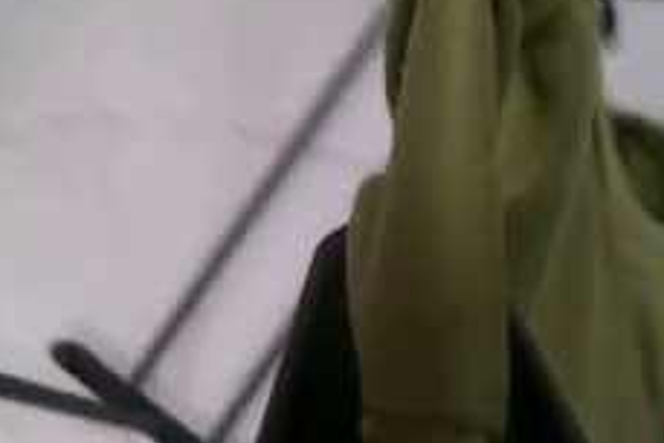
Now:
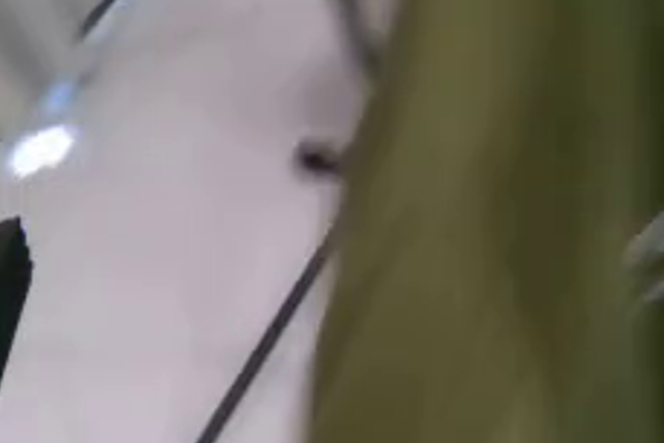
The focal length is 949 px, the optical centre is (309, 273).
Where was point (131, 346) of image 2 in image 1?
[173, 121]
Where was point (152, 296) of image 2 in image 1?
[195, 71]
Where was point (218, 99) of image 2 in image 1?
out of view
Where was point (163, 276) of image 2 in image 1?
[208, 50]
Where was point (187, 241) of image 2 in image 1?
[233, 15]
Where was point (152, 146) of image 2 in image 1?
out of view
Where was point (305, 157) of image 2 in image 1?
out of view
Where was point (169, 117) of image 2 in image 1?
out of view
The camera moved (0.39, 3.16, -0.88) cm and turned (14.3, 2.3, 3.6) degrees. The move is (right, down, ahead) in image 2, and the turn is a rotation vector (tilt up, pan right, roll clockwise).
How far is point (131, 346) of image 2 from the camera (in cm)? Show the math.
In image 1: (173, 121)
Lens distortion: small
Without the rotation = (173, 121) rotated by (-14.3, -2.3, -3.6) degrees = (133, 369)
Shift in y = 369 - 346 = 23 px
Pixels from centre = 369 - 273 = 96 px
Depth = (focal length · move down - pixels from centre · move ahead) / shift = (949 · 3.16 - 96 · (-0.88)) / 23 = (2998.84 - (-84.48)) / 23 = 3083.32 / 23 = 134.1 cm
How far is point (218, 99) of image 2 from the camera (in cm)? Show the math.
In image 1: out of view, so can't triangulate
Depth by eye ≈ 154.0 cm
